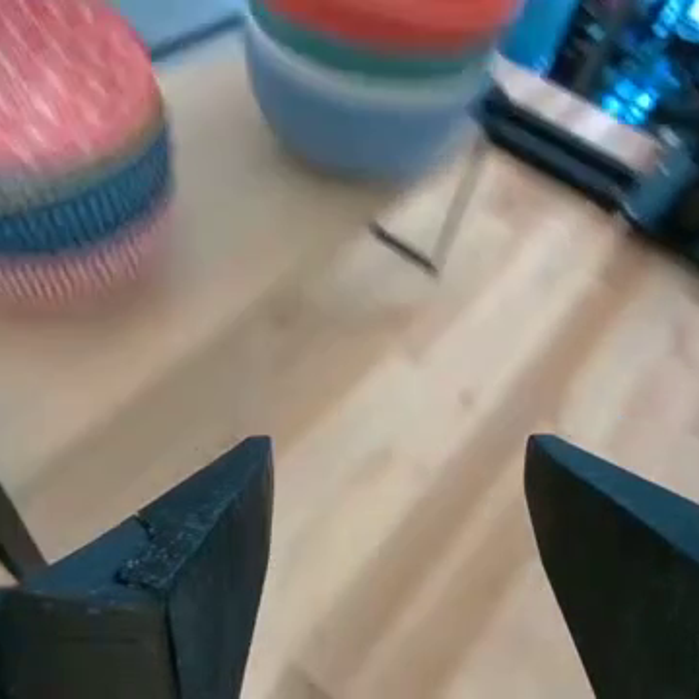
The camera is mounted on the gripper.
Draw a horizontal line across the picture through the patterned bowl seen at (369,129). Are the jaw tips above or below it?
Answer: below
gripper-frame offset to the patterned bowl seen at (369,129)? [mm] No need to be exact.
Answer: 4 mm to the right, then 55 mm up, then 275 mm forward
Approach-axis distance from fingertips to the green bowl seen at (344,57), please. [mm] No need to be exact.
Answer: 252 mm
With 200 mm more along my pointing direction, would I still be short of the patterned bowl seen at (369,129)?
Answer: yes
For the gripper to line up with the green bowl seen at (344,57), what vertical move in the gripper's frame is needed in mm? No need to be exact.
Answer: 89 mm up
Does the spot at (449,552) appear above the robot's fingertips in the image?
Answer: no
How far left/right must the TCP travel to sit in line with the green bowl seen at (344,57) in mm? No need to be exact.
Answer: 10 mm to the left
